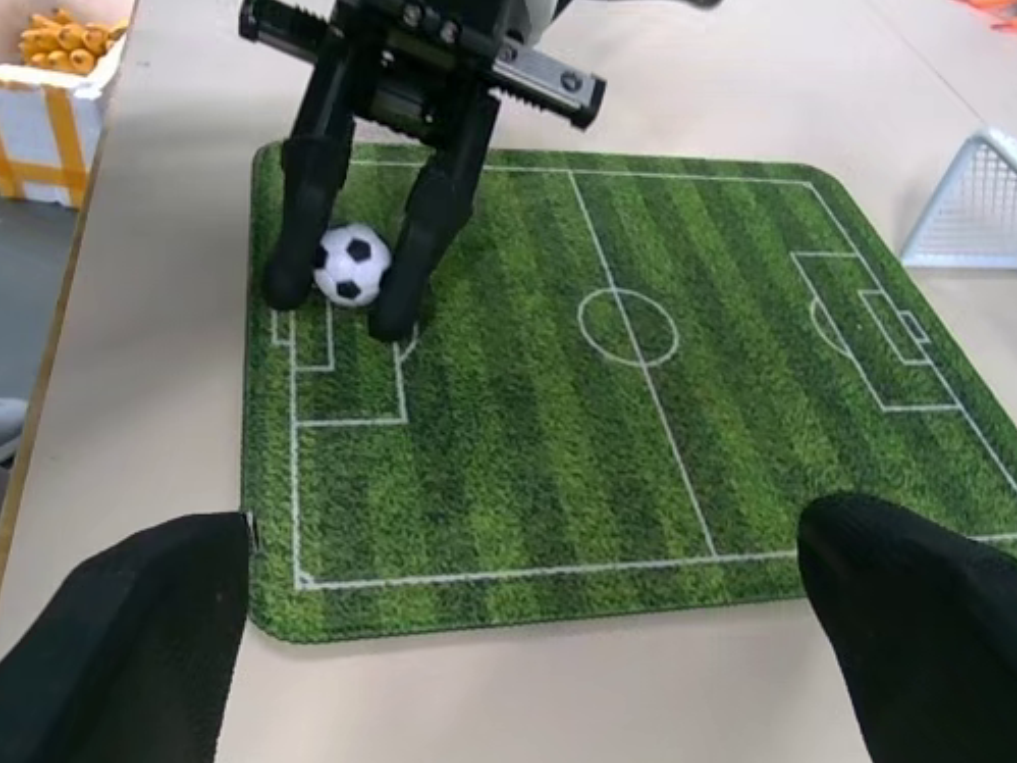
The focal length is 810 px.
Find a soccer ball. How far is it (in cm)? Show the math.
Location: (353, 266)
Edges: (343, 307), (361, 225)
Size in the image = √((361 - 343)² + (307 - 225)²) = 84 px
Physical size ≈ 2.4 cm
Depth = focal length · physical size / size in the image = 810 · 2.4 / 84 = 23.1 cm
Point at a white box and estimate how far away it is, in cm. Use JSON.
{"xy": [15, 56], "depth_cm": 131.0}
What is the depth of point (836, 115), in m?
0.389
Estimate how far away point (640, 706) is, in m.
0.183
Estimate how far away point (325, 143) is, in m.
0.221
